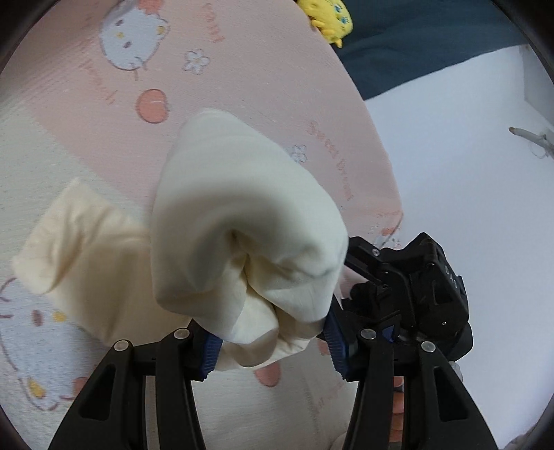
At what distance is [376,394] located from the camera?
0.146 ft

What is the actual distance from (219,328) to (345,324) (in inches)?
2.19

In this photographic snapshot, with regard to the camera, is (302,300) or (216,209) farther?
(302,300)

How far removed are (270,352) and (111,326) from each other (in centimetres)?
16.3

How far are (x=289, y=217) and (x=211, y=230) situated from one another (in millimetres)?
23

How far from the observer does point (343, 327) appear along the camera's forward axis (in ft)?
0.28

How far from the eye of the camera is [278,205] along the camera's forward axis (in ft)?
0.20

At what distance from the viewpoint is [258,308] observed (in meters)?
0.09

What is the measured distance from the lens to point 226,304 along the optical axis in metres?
0.08

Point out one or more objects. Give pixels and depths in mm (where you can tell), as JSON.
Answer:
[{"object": "pink cartoon-print blanket", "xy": [262, 69]}, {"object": "bunched cream garment", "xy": [242, 228], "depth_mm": 63}]

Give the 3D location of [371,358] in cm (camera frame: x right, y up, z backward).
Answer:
(3.5, -4.7, -6.2)

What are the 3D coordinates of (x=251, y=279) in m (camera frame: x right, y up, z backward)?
(-0.009, -0.019, -0.081)

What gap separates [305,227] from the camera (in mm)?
63

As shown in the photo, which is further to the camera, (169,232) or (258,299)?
(258,299)

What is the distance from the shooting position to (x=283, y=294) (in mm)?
81

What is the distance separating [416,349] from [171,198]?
11.0cm

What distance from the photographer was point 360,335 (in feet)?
0.26
